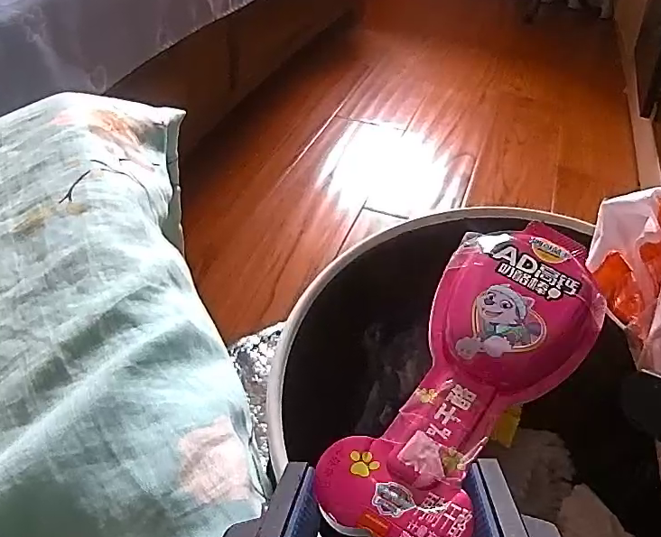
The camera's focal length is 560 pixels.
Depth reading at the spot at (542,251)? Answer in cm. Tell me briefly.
14.6 centimeters from the camera.
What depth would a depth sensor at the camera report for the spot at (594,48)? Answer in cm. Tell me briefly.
The camera is 165.4 centimeters from the spot at (594,48).
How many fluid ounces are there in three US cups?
There are 24 US fluid ounces in three US cups.
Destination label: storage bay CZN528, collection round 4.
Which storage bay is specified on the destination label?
The specified storage bay is CZN528.
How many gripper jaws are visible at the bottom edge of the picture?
Two gripper jaws.
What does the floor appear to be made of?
The floor appears to be made of reddish-brown wood.
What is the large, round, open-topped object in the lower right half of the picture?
It is a bin with a pale rim and a dark interior.
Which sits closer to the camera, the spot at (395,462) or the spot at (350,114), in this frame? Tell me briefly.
It looks like the spot at (395,462) is nearer.
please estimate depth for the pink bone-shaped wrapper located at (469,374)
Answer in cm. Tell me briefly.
12.6 centimeters, roughly.
